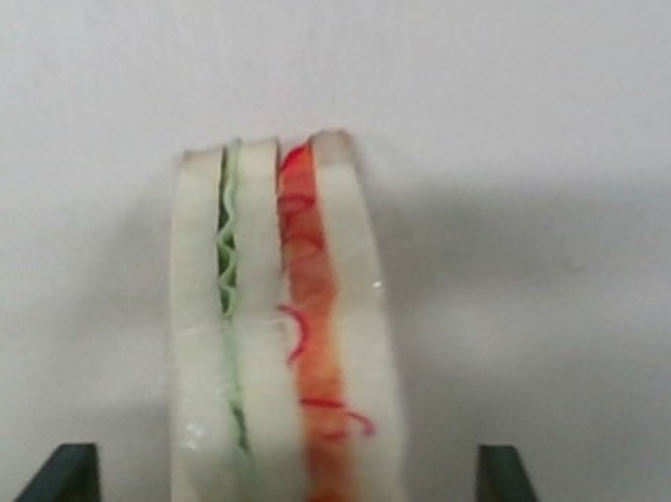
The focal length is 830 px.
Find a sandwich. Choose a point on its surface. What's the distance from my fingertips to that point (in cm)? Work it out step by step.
Where the fingertips would meet: pixel (293, 473), depth: about 16.3 cm
Sandwich: pixel (288, 391), depth: about 16.5 cm
Forward = object depth - fingertip depth = 16.5 - 16.3 = 0.2 cm
Right of the fingertips: about -0.1 cm
Down from the fingertips: about -1.6 cm
Distance = sqrt(forward^2 + right^2 + down^2) = sqrt(0.2^2 + (-0.1)^2 + (-1.6)^2) = 1.6 cm
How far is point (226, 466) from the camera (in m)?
0.16
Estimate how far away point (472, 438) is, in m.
0.24
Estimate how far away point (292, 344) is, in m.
0.17
